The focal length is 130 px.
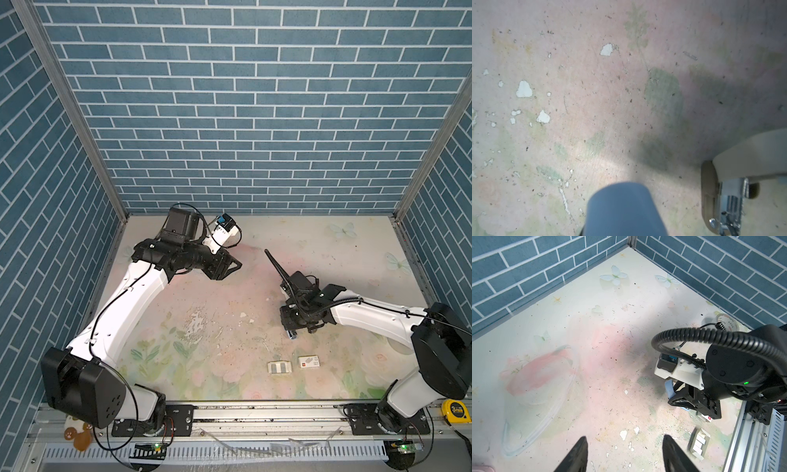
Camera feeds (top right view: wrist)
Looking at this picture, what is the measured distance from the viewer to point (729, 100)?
11.5 centimetres

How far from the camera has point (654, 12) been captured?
11.5cm

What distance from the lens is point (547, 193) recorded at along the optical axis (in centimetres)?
15.0

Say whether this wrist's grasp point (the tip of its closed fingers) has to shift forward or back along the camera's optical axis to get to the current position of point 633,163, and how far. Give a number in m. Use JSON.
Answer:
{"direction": "forward", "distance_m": 0.039}

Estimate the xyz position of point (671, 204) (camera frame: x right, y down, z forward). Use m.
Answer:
(0.040, 0.079, 0.130)

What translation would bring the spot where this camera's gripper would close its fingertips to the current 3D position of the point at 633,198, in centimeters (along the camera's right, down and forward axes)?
(1.0, -0.7, -1.0)

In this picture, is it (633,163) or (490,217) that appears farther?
(490,217)

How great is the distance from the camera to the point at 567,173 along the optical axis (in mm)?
143

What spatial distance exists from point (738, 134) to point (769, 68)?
5.1cm

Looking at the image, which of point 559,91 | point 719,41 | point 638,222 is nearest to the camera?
point 638,222

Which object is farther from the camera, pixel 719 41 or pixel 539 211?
pixel 539 211

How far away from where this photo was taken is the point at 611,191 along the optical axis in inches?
3.44

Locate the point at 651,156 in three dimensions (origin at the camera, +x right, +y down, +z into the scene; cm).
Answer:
(2.0, 3.4, 12.8)

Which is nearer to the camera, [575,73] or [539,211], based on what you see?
[575,73]

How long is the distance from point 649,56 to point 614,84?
0.124 ft

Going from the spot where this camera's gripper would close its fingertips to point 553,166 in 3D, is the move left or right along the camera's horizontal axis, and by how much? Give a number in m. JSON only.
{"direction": "left", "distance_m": 0.080}

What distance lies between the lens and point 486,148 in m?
0.156

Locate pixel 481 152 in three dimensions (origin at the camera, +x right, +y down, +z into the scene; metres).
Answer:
(-0.193, 0.041, 0.158)

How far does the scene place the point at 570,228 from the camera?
5.93 inches

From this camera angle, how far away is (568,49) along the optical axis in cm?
12.8

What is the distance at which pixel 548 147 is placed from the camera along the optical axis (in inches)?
5.63

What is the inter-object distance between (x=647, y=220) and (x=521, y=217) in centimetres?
19.2

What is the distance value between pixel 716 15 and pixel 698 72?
0.040m

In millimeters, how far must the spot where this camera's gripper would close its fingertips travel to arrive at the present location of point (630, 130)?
57

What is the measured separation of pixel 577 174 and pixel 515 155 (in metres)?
0.083

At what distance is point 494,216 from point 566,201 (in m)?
0.121

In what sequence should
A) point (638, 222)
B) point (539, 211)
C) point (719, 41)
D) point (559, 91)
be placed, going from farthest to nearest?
point (539, 211) → point (559, 91) → point (719, 41) → point (638, 222)
